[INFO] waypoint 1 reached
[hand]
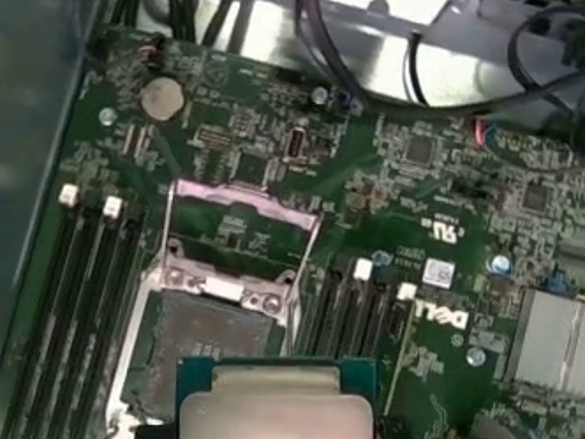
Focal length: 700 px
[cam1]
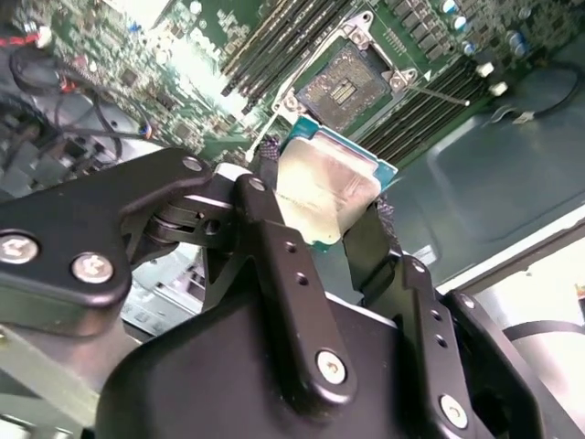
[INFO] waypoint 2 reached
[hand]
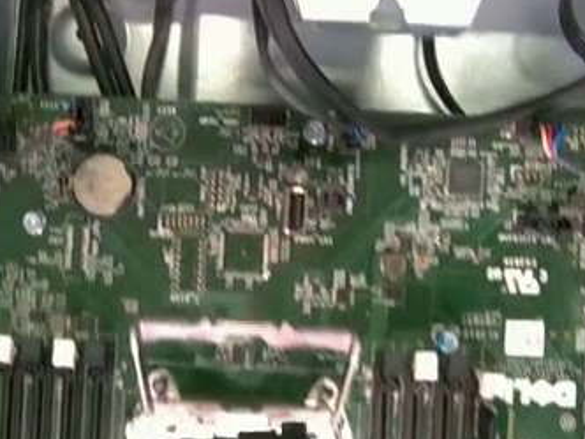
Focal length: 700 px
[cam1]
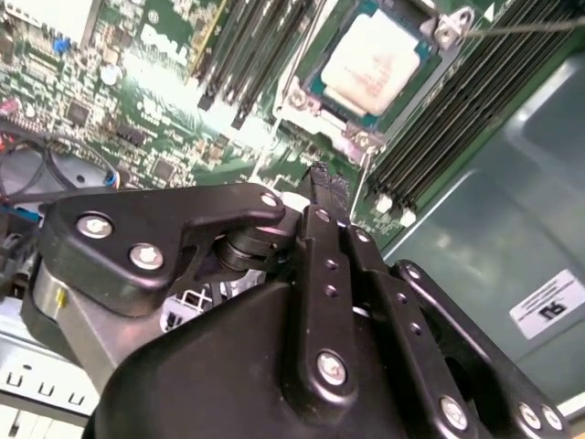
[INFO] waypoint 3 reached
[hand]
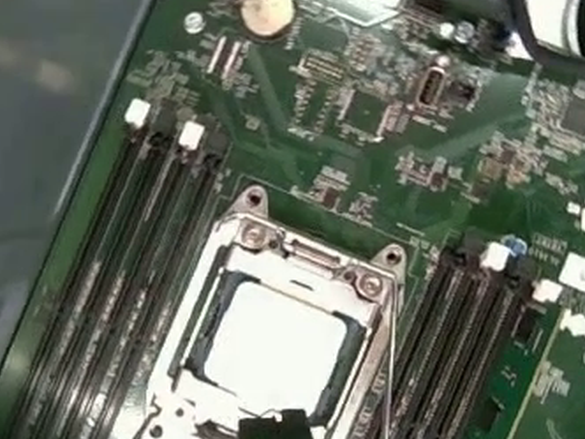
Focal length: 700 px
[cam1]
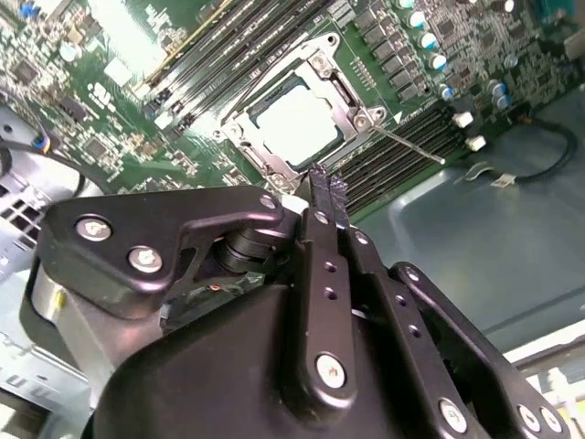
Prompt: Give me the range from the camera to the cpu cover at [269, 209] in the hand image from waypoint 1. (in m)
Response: ~0.327 m

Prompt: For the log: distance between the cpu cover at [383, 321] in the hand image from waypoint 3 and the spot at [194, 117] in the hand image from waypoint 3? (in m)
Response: ~0.102 m

